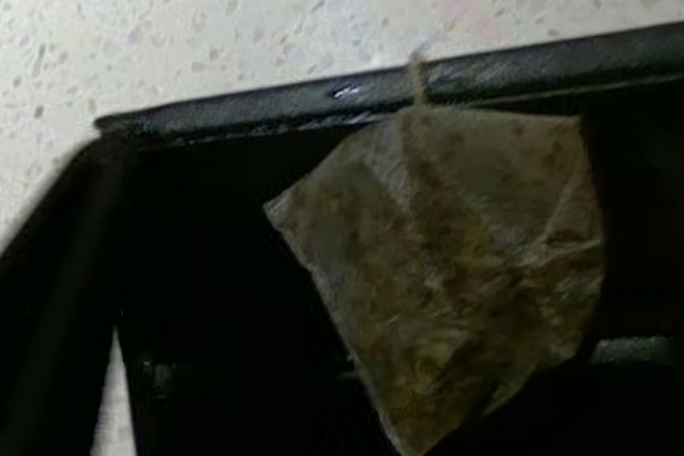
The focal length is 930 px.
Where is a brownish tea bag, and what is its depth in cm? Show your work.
Location: (444, 262)
Endpoints: (330, 317), (587, 146)
Size in pixels = sqrt((587 - 330)^2 + (317 - 146)^2) = 309 px
Actual size ≈ 3.9 cm
Depth = focal length * actual size / size in pixels = 930 * 3.9 / 309 = 11.7 cm
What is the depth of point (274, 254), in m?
0.133
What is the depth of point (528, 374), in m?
0.112
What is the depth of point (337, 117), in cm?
12.3
